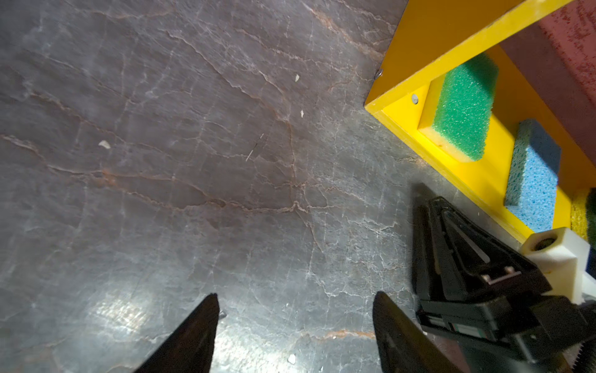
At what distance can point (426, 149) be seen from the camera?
0.215 meters

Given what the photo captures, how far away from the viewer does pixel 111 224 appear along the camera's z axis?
12.6 cm

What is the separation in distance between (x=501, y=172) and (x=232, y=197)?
1.054 feet

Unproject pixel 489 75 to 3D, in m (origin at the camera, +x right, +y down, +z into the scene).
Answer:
(0.212, -0.112, 0.229)

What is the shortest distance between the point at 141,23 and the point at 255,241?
0.525 ft

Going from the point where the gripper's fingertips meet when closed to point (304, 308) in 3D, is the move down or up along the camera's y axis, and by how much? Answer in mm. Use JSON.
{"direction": "down", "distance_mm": 41}

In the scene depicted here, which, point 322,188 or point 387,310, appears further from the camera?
point 322,188

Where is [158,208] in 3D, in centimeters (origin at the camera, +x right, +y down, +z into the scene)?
(-8.9, 1.4, 13.6)

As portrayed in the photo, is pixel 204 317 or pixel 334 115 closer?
pixel 204 317

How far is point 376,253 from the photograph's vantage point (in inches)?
7.72

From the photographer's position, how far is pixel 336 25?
0.654ft

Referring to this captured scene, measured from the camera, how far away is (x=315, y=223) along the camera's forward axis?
0.176 m

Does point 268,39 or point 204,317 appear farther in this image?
point 268,39

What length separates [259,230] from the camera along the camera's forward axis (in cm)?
15.9

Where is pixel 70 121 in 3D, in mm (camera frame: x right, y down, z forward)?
(-133, -35, 123)

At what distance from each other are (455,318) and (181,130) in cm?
23.4

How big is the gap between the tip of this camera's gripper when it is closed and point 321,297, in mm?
88

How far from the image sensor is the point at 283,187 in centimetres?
16.8

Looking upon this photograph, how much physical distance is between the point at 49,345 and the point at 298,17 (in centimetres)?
26.7

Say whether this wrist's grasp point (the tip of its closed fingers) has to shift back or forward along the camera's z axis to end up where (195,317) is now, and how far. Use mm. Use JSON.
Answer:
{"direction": "back", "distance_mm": 18}

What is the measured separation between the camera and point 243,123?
0.160m

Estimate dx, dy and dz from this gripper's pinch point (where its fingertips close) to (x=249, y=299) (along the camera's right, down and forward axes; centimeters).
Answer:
(-3.4, 2.7, 5.7)

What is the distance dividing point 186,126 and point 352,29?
0.179m

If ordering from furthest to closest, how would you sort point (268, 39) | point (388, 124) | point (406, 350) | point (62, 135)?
point (388, 124) > point (268, 39) > point (62, 135) > point (406, 350)

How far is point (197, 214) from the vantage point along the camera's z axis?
144 mm

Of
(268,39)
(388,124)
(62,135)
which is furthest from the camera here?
(388,124)

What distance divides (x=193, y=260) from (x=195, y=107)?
0.100 m
